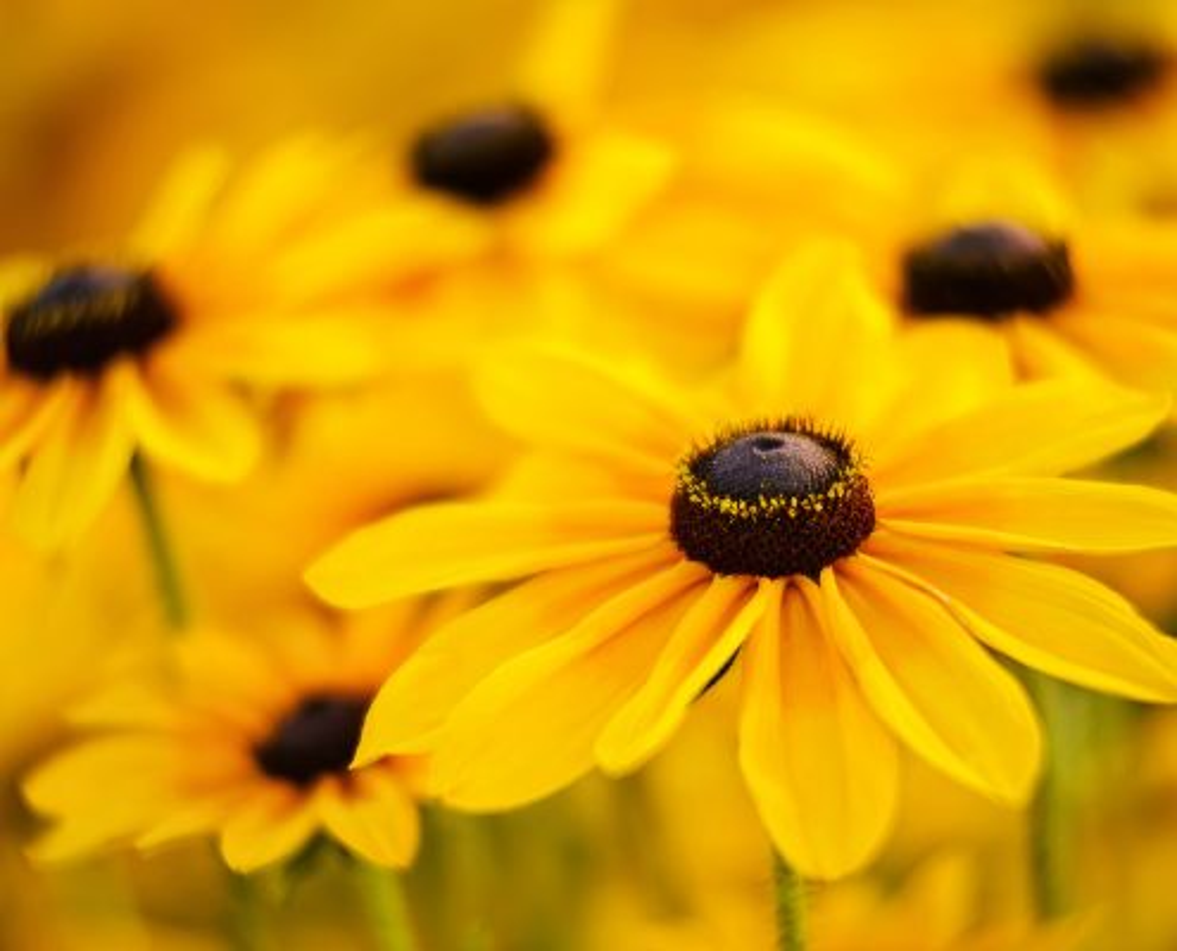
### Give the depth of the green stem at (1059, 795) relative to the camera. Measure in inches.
13.3 in.

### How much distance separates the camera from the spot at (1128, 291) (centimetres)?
37.1 cm.

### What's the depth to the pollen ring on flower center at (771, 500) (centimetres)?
30.8 cm.

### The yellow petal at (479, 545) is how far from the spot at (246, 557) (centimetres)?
11.1 cm.

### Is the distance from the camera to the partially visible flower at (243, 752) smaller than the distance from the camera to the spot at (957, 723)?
No.

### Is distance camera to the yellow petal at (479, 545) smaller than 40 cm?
Yes.

